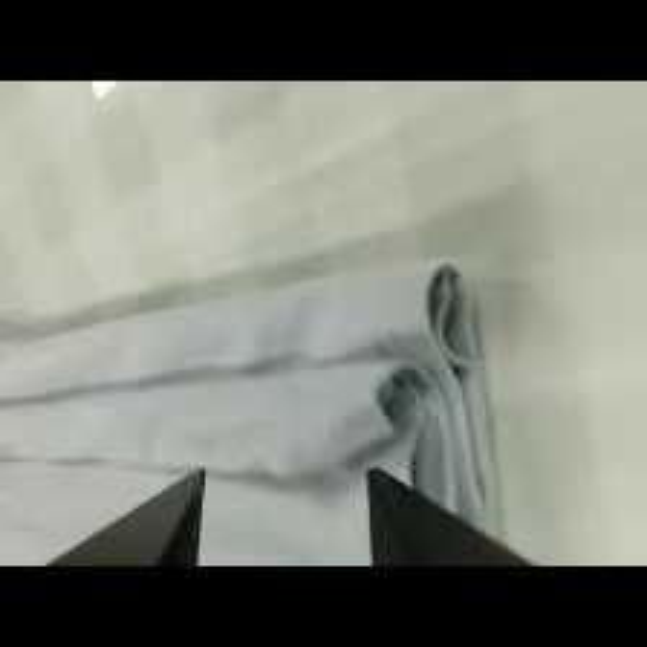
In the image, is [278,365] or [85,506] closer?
[278,365]

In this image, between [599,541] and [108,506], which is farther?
[108,506]

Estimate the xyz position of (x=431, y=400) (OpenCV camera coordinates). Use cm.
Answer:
(5.0, 1.3, 21.8)

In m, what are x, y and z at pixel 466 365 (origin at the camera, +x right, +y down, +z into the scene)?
(0.059, 0.002, 0.210)

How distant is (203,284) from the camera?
0.959 feet

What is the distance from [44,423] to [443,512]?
1.043 ft

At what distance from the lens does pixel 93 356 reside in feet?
1.182

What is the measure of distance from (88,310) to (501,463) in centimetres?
24.1

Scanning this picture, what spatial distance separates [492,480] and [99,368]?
0.729 ft

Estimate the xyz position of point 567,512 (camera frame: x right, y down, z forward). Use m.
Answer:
(0.088, 0.047, 0.203)

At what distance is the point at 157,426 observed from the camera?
33.1 centimetres

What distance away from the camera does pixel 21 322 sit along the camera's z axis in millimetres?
425

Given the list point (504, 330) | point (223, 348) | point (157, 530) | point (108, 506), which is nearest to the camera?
point (157, 530)

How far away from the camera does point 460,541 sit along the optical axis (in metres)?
0.143

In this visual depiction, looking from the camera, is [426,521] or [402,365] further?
[402,365]

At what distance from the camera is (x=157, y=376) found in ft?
1.058

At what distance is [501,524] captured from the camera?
21.9 cm

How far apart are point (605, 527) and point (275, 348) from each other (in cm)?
12.9

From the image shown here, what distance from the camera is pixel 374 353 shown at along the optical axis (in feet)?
0.749

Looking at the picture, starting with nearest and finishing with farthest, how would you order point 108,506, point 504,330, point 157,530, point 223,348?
point 157,530 < point 504,330 < point 223,348 < point 108,506

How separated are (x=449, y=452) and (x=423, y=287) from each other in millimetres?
55

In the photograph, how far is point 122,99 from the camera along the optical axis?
29.9 centimetres

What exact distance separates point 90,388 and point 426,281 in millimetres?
226
